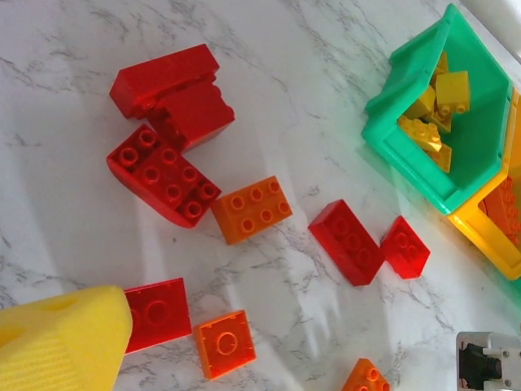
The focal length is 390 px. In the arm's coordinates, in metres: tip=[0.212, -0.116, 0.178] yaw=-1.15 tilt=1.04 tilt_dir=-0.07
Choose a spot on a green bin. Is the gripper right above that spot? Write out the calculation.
Green bin: at (399, 133)
Spot straight below the gripper: (144, 310)
Offset right in the picture ≈ 0.185 m
Offset up in the picture ≈ 0.154 m
Picture right, in the arm's axes = (cos(yaw), sin(yaw)) = (cos(-1.15), sin(-1.15)) = (0.408, -0.913)
Picture up, in the arm's axes = (-sin(yaw), cos(yaw)) = (0.913, 0.408)
Move = offset right × picture right + offset up × picture up = 0.185 × (0.408, -0.913) + 0.154 × (0.913, 0.408) = (0.216, -0.106) m
Goal = tip + move = (0.212, -0.116) + (0.216, -0.106) = (0.428, -0.222) m
Distance to move = √(0.216² + (-0.106)²) = 0.241 m
Lined up (within 0.02 m)? 0.241 ≥ 0.02, so no
